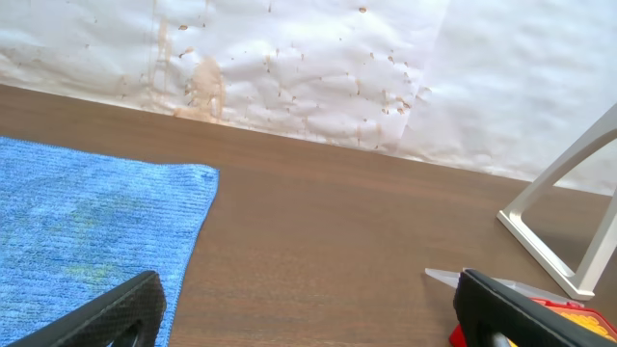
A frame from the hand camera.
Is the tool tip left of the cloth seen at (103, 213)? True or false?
False.
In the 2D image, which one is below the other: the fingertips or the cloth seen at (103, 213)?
In the 2D image, the fingertips are below the cloth seen at (103, 213).
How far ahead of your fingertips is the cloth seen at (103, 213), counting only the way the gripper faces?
Looks like 19.3 centimeters.
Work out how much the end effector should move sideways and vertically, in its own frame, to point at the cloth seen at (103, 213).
Go 22.4 centimeters left and 11.1 centimeters down.
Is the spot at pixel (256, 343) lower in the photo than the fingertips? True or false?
True.
